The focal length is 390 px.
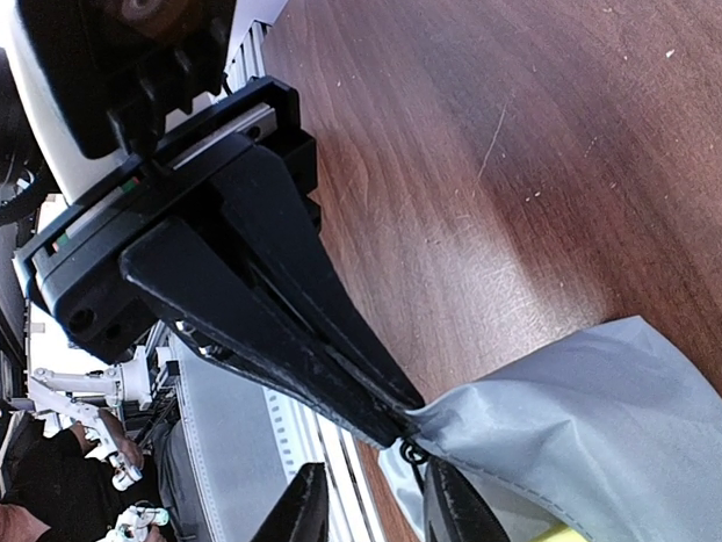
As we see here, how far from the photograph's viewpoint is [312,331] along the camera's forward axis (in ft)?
0.301

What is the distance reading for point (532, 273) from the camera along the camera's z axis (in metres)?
0.174

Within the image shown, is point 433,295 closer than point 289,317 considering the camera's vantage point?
No

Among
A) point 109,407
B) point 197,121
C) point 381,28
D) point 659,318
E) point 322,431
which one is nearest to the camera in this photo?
point 197,121

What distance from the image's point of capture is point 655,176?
4.99 inches

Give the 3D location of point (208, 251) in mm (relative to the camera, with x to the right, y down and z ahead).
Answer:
(-35, -5, 86)

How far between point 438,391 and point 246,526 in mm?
419

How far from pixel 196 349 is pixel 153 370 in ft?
2.884

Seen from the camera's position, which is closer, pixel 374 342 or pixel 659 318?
pixel 374 342

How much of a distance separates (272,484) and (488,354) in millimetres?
312

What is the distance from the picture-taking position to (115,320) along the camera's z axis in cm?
10.2

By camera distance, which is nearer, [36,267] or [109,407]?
[36,267]

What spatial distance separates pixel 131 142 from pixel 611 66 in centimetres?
18.6

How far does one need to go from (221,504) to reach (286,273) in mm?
620

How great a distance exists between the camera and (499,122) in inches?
7.36

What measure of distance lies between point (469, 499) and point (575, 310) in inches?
4.58

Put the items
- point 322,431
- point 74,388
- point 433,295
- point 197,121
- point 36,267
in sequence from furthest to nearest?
point 74,388 → point 322,431 → point 433,295 → point 197,121 → point 36,267

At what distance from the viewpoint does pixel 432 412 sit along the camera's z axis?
8.5 cm

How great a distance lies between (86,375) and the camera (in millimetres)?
788

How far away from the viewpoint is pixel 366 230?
0.882ft

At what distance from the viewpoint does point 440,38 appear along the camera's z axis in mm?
216

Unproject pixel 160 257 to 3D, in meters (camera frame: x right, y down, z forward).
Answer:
(-0.046, -0.003, 0.082)

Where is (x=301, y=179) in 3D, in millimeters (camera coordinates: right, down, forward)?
(-21, -32, 136)
